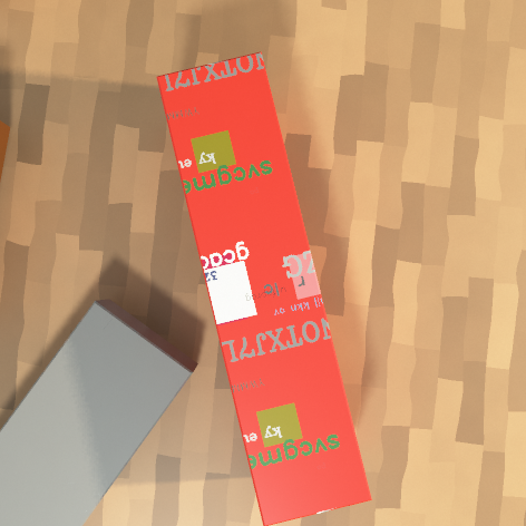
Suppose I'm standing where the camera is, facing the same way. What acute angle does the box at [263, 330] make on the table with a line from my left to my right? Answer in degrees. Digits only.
76
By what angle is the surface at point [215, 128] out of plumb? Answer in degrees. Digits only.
90
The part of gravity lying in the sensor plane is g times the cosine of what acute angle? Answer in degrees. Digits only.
87
